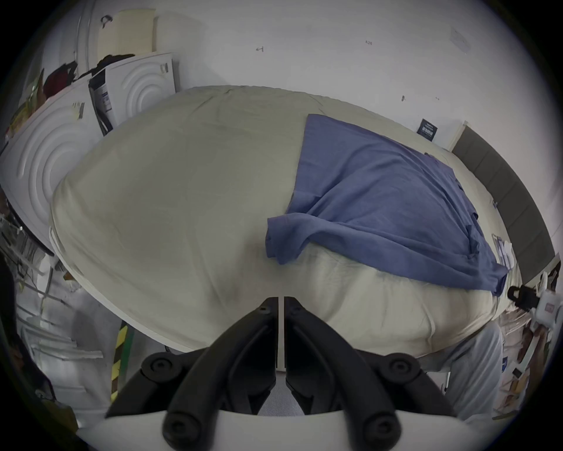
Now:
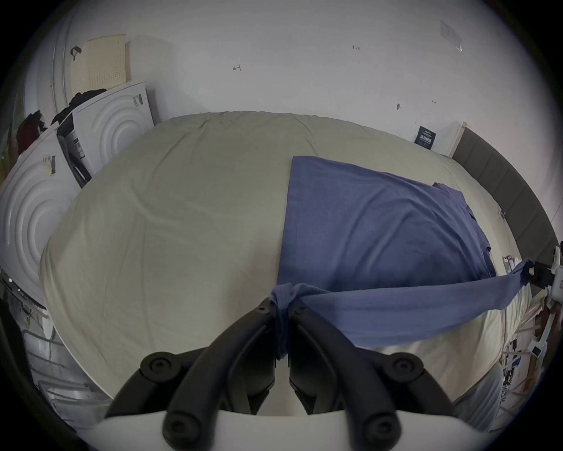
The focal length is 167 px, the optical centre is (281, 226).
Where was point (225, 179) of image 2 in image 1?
[256, 120]
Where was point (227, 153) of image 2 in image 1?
[255, 108]
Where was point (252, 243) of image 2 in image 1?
[280, 150]
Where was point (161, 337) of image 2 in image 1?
[193, 203]
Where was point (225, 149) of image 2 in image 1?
[253, 106]
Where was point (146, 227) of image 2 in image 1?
[188, 141]
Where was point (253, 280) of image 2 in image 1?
[281, 167]
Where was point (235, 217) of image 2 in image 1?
[266, 138]
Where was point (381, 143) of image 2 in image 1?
[383, 123]
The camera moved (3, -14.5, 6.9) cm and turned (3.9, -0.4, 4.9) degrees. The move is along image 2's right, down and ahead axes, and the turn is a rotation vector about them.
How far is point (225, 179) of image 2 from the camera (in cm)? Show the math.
In image 1: (256, 120)
Lens distortion: too large to triangulate
Depth ≈ 32.1 cm
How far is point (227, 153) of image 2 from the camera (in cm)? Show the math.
In image 1: (255, 108)
Lens distortion: too large to triangulate
Depth ≈ 39.7 cm
